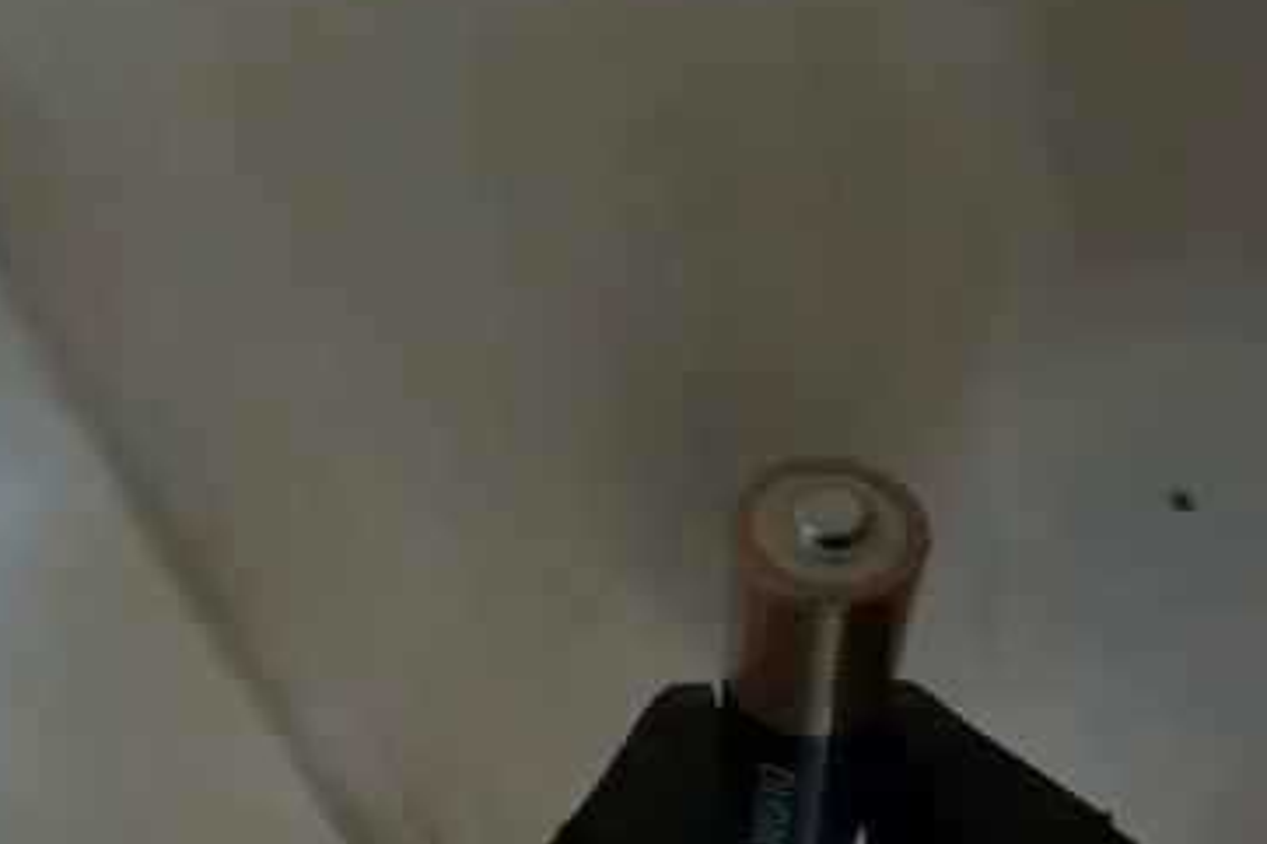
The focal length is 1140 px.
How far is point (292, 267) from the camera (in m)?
0.100
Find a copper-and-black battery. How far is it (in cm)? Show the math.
Location: (834, 530)
Edges: (725, 667), (888, 705)
Size in pixels = sqrt((888 - 725)^2 + (705 - 667)^2) = 167 px
Actual size: about 1.3 cm
Distance from the camera = focal length * actual size / size in pixels = 1140 * 1.3 / 167 = 8.9 cm
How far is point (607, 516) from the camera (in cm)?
11.4
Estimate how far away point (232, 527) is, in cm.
12.1
